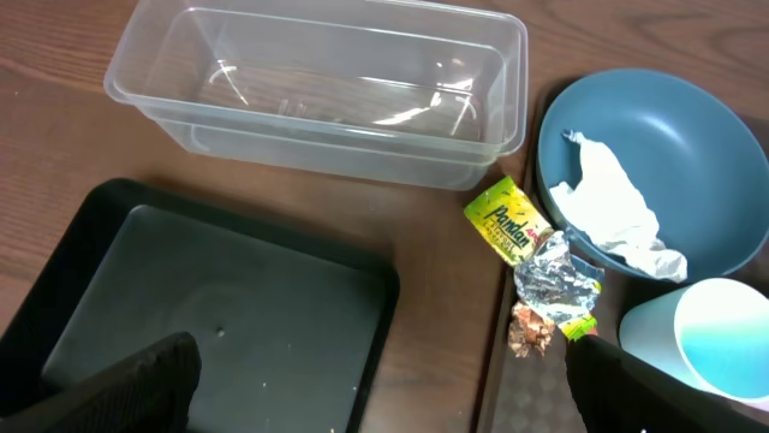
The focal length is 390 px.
**Question:** Which way, left or right, should a helper shove the light-blue cup seen at (695, 331), as seen by the camera, so the gap between it and the gripper grows?
**Answer:** Right.

**Question:** Which half, top or bottom, does the light-blue cup seen at (695, 331) occupy after the frame is given a three-quarter turn anticlockwise?
**Answer:** Bottom.

**Question:** Imagine wiping the image blank with a sideways stroke beginning at the right border. Does the large dark blue bowl seen at (685, 146) vanish ahead of the centre point?
**Answer:** Yes.

